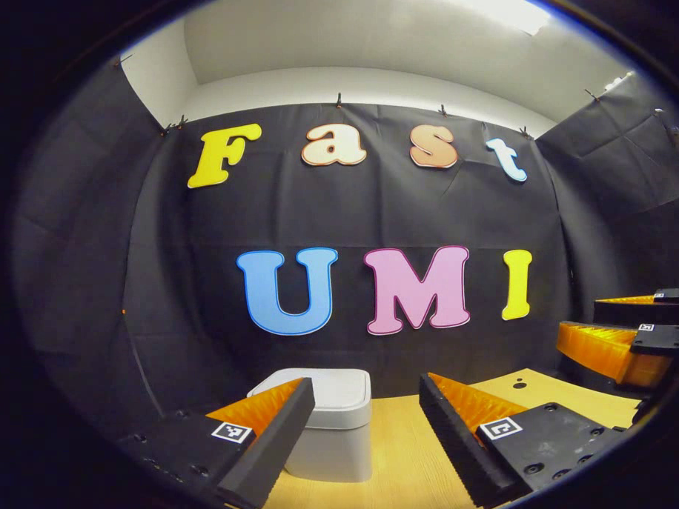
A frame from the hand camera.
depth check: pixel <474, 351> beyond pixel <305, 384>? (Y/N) Y
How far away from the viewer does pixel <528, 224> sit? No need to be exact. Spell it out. Seventy-four centimetres
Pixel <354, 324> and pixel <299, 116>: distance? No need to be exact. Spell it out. Ninety-two centimetres
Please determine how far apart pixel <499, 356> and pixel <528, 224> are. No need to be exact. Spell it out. Sixty-three centimetres
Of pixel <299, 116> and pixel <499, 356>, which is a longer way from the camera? Pixel <299, 116>
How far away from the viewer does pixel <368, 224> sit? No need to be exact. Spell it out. Seventy-six centimetres
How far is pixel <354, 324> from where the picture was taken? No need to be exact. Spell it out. Seventy-three centimetres
